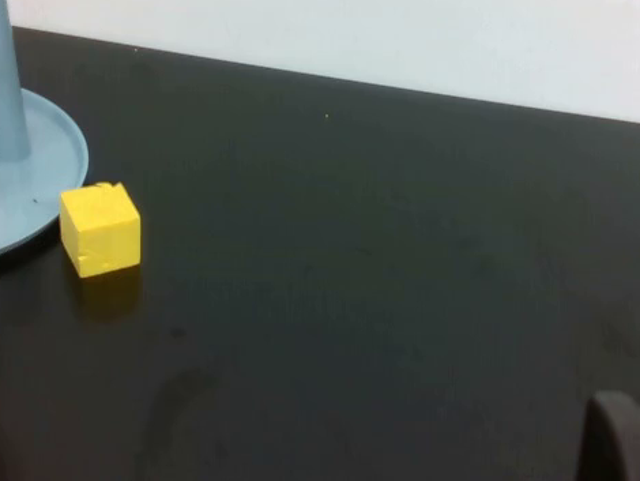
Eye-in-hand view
* **the yellow cube depth:** 331 mm
* **the surface at x=89, y=57 depth estimate:** 464 mm
